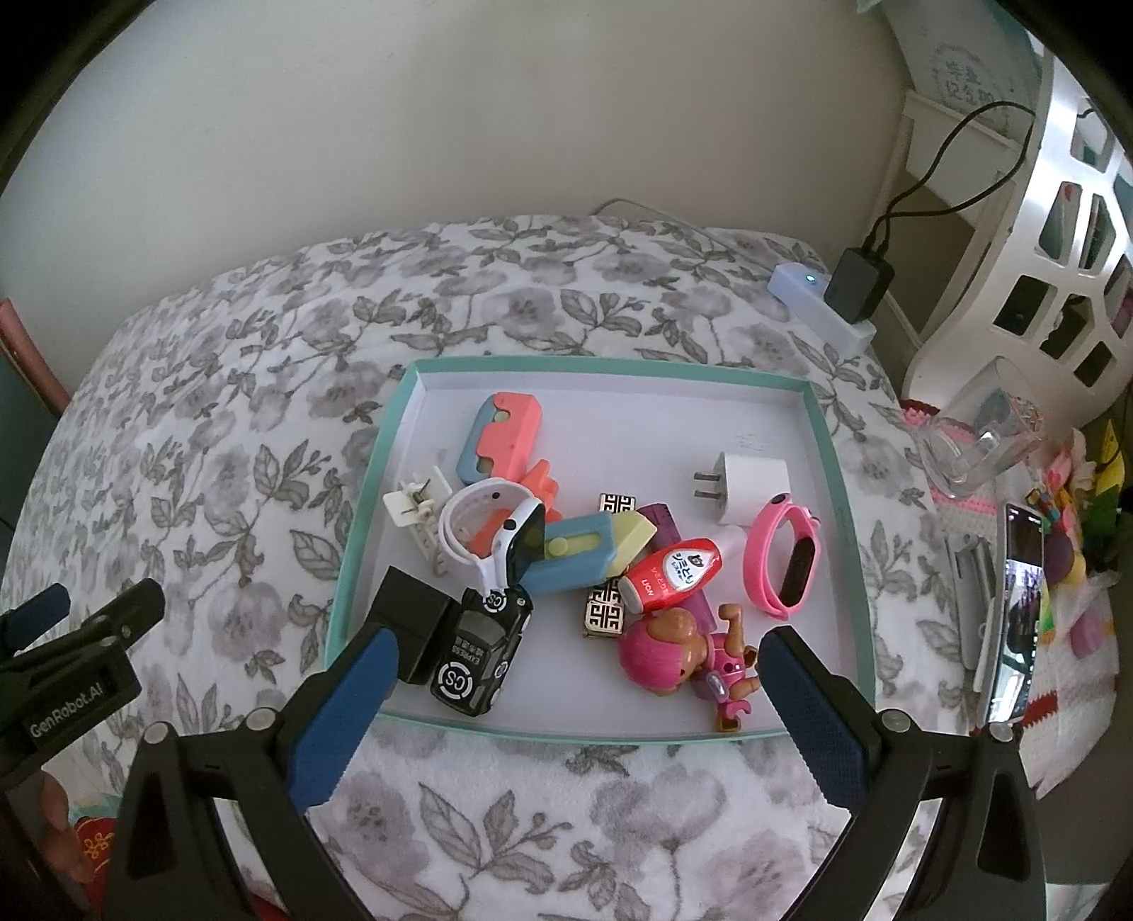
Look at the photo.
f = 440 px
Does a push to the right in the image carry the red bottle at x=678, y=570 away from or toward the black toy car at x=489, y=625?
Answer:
away from
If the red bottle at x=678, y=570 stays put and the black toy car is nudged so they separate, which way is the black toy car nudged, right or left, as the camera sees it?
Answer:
left
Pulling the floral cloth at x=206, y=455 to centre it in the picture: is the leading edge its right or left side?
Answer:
right
